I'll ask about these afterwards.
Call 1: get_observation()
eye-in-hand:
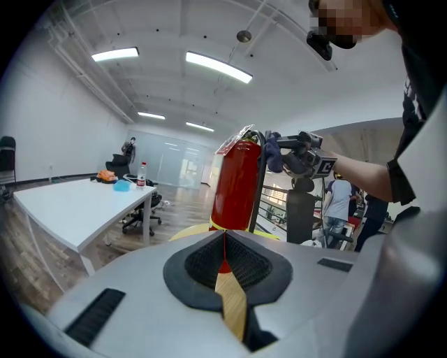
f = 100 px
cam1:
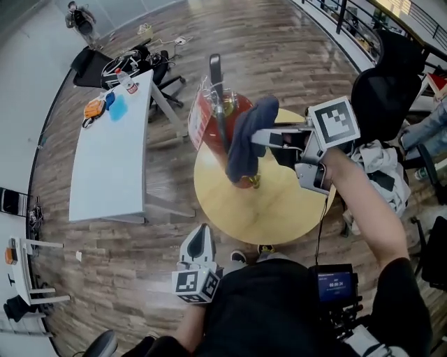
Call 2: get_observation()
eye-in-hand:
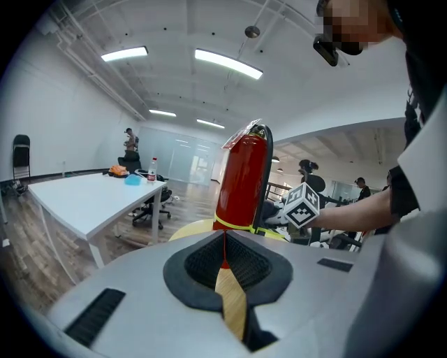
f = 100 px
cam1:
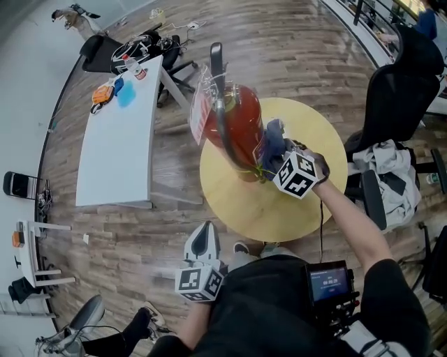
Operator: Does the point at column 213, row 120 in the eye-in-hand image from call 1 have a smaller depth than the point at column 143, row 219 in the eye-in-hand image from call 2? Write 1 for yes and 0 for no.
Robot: 0
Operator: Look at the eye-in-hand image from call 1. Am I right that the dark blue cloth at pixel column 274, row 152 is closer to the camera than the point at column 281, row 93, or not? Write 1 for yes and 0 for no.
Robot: 1
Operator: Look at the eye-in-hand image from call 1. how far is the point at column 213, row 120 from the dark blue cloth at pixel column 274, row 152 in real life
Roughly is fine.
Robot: 5.4 metres
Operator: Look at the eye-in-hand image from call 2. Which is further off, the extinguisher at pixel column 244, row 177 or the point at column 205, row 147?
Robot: the point at column 205, row 147
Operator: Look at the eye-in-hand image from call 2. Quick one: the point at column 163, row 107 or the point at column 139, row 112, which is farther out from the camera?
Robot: the point at column 163, row 107
